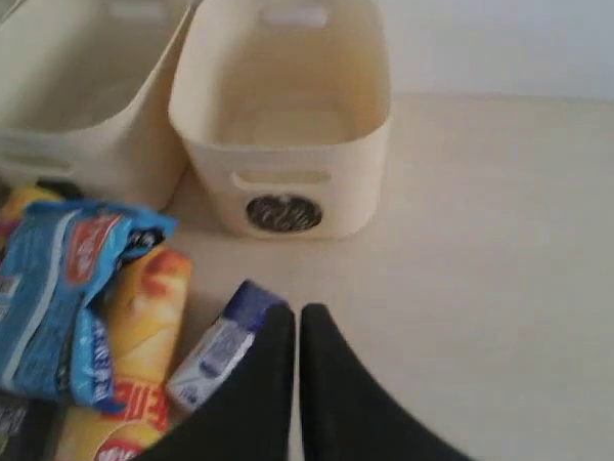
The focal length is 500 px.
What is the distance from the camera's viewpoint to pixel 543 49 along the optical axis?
52.9 centimetres

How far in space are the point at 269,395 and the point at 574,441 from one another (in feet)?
1.210

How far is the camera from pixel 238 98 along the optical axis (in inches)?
23.04

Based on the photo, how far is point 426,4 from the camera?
505mm

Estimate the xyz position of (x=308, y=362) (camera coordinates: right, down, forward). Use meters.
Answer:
(0.000, 0.024, 0.092)

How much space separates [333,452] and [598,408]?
392 mm

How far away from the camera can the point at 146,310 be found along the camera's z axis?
378mm

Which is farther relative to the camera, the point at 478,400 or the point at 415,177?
the point at 415,177

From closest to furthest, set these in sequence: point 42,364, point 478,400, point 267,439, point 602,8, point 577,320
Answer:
1. point 267,439
2. point 42,364
3. point 478,400
4. point 577,320
5. point 602,8

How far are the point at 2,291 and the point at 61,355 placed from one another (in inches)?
3.42

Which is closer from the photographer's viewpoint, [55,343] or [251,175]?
[55,343]

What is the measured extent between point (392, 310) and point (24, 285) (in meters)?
0.285

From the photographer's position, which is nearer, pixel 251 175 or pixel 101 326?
pixel 101 326

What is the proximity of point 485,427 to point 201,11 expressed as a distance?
1.399 feet

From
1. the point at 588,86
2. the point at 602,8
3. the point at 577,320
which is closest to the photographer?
the point at 577,320

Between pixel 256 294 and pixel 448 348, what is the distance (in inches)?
6.31

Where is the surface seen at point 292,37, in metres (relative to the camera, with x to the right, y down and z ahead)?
(-0.016, -0.212, 0.545)

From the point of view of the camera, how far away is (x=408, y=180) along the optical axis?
522mm

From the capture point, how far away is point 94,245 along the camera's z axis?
1.161 feet

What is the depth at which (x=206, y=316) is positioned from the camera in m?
0.444

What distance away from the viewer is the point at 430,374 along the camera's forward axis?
40.2 centimetres

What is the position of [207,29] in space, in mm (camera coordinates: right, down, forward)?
(-96, -193, 476)

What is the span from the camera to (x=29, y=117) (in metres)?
0.504
